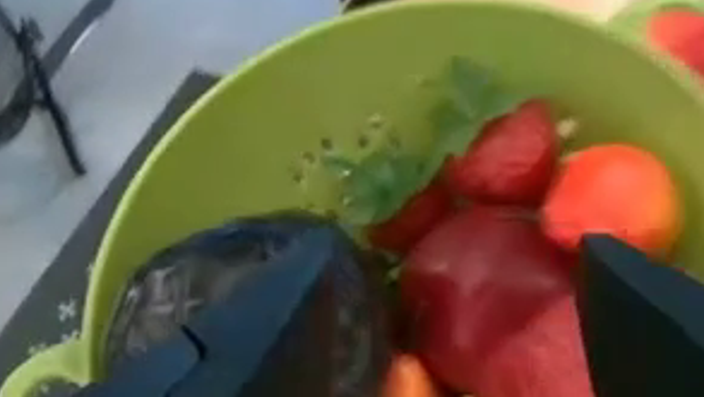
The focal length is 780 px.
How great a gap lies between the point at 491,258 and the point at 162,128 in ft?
0.537

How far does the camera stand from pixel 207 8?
182.1 centimetres

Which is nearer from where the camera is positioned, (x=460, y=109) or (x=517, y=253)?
(x=517, y=253)

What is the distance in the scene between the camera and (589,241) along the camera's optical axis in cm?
10.3

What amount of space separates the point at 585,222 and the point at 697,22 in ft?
0.869

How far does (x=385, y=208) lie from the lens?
8.53 inches

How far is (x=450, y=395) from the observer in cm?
18.7

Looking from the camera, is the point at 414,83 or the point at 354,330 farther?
the point at 414,83

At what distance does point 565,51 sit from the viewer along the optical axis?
19.5 centimetres

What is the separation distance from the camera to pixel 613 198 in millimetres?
179

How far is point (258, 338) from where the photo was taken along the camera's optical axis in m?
0.074

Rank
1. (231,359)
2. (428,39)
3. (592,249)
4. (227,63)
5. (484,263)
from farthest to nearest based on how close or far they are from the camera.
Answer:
(227,63)
(428,39)
(484,263)
(592,249)
(231,359)

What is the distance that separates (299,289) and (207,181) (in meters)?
0.129

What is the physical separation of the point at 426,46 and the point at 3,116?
157.2 centimetres

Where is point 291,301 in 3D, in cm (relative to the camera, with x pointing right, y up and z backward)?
(-0.6, -1.0, -8.1)

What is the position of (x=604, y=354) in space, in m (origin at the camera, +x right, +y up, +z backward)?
(0.031, -0.019, -0.095)

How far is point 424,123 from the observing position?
0.731 feet

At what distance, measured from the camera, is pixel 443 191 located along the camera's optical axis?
210 mm

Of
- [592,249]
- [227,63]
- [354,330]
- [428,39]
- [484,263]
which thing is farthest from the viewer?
[227,63]

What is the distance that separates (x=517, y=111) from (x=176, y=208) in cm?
9.2

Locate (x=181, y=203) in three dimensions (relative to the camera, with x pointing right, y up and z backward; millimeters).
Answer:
(-44, -1, -204)

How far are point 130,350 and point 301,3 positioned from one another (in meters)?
1.664
